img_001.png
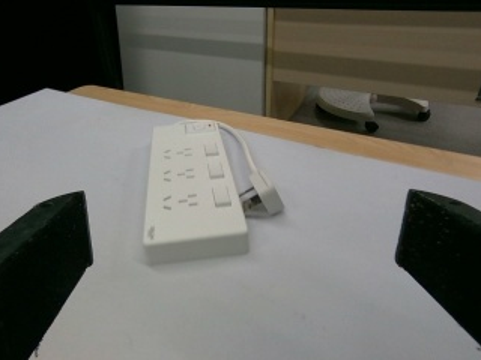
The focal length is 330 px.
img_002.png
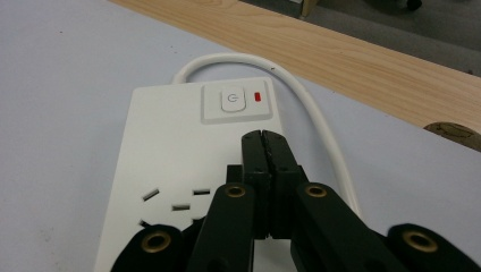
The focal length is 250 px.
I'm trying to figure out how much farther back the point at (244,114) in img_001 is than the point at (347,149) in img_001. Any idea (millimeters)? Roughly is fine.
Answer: 101 mm
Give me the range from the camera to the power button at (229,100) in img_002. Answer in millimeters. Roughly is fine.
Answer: 136 mm
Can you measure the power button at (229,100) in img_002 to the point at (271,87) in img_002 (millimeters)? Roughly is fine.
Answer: 26 mm
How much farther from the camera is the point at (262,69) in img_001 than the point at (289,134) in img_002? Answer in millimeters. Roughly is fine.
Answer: 1391 mm
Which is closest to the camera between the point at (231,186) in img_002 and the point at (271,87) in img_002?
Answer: The point at (231,186) in img_002
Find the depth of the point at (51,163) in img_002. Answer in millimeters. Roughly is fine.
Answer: 151 mm
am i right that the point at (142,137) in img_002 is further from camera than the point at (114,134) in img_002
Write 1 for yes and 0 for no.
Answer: 0
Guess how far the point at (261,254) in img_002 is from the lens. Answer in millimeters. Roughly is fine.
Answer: 80 mm
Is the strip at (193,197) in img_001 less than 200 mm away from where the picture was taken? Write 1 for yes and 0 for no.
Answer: 0
